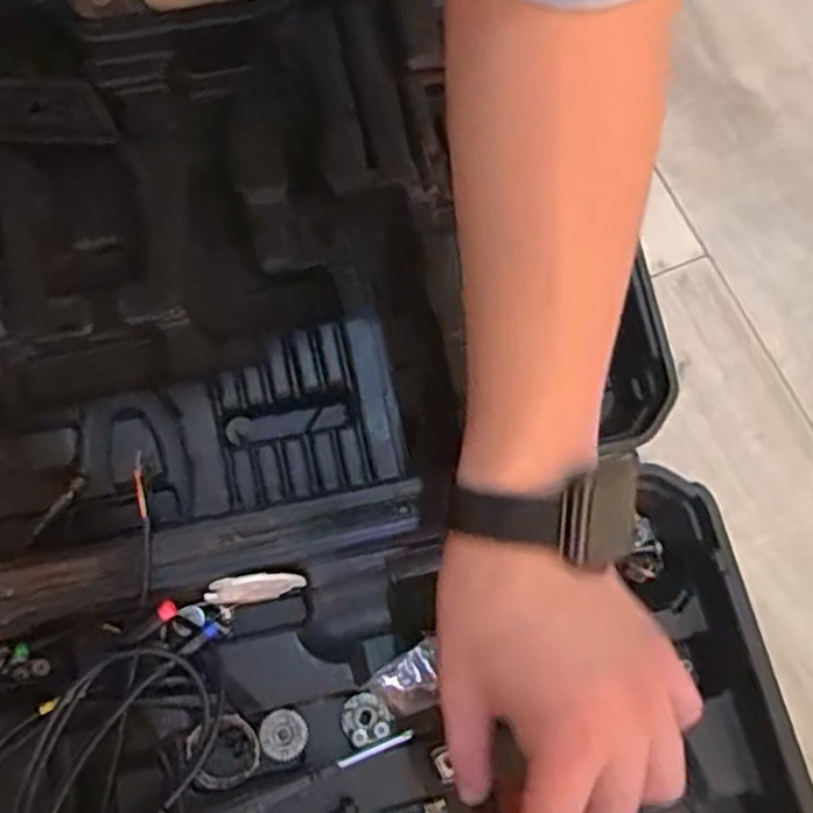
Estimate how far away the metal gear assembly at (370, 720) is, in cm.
39.0
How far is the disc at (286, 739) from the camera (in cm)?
38.8
